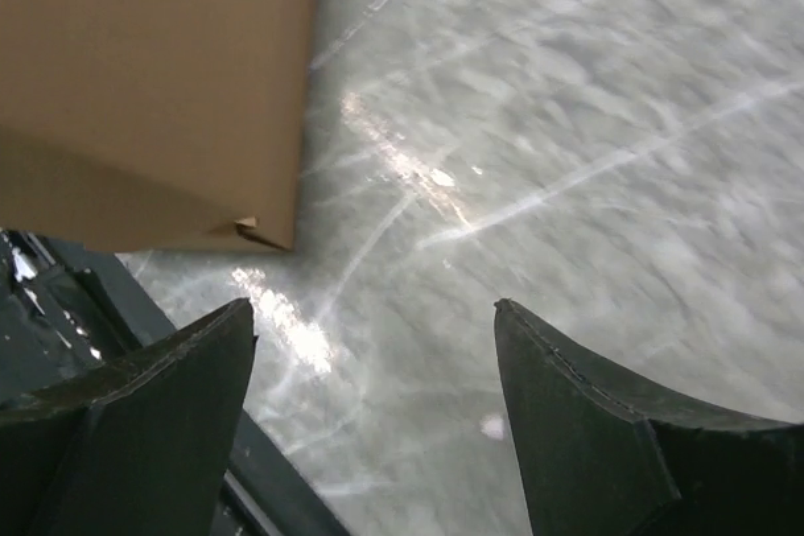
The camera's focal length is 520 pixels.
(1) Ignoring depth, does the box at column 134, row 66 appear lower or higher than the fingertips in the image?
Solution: higher
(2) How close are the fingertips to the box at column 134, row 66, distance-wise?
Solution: 9.6 cm
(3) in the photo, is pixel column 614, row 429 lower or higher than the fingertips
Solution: lower
